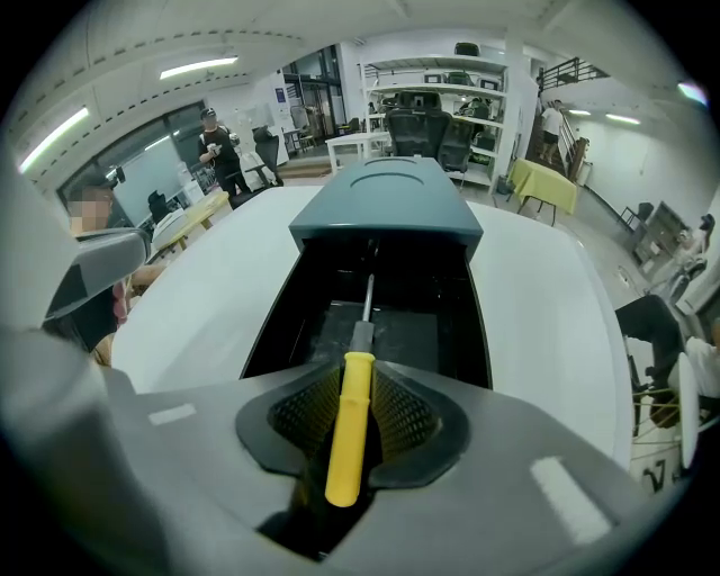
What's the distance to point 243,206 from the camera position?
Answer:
About 15.9 in
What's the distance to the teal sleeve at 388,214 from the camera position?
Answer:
About 5.1 in
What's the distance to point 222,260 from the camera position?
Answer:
About 10.0 in
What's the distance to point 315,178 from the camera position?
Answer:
About 120.5 in
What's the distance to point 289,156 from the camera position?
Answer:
About 160.2 in
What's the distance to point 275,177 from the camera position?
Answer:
About 66.1 in
